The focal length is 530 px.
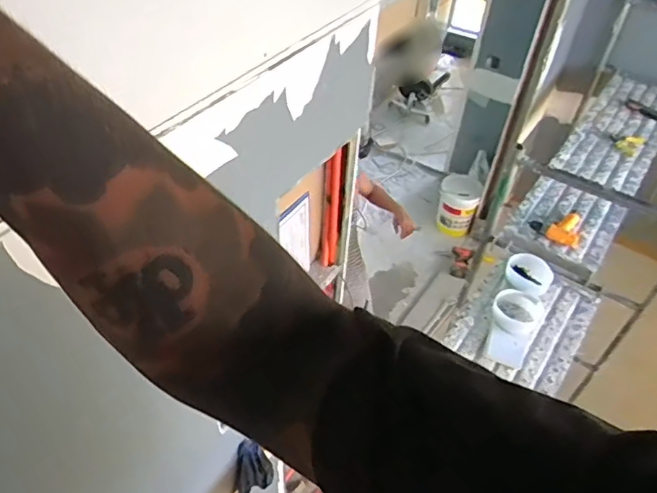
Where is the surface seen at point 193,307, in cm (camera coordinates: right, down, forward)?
(-5.7, 2.6, 22.1)

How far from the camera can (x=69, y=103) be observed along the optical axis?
17.4cm

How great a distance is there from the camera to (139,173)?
20.1 centimetres

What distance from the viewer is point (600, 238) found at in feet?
7.30

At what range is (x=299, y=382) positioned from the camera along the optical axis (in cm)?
25.9

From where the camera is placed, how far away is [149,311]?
214 millimetres

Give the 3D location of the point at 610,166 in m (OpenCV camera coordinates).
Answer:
(1.257, -0.363, 2.502)

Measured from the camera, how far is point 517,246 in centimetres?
219.2

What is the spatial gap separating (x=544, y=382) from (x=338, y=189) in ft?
3.02

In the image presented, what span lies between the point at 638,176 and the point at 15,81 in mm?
2700

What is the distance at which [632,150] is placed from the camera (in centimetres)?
252.8

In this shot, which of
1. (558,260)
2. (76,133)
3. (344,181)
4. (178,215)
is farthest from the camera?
(558,260)

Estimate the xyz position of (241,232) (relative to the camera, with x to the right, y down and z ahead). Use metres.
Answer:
(-0.040, -0.007, 0.240)

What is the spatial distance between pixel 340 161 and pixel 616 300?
1253 mm

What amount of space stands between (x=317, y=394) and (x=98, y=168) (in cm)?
14.6

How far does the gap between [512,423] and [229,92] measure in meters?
0.77

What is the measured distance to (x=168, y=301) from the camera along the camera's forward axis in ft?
0.71

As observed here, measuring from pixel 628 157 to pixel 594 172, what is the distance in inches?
5.78

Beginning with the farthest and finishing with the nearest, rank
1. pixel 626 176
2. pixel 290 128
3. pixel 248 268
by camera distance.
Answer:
pixel 626 176 → pixel 290 128 → pixel 248 268

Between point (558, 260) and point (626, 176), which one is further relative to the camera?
point (626, 176)

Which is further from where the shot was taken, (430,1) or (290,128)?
(430,1)

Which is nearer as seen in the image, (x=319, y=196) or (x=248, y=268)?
(x=248, y=268)

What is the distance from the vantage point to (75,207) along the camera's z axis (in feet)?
0.61
